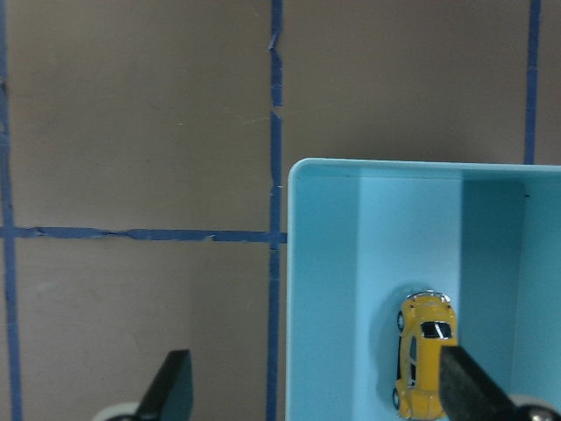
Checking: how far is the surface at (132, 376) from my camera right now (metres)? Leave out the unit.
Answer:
0.380
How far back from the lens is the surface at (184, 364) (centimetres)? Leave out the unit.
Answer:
13.6
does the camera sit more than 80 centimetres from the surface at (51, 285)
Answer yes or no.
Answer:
no
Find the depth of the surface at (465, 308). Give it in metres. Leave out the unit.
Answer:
0.387
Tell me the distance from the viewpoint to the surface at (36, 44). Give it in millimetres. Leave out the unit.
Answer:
351
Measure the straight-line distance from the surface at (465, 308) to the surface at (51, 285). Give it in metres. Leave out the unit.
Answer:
0.388
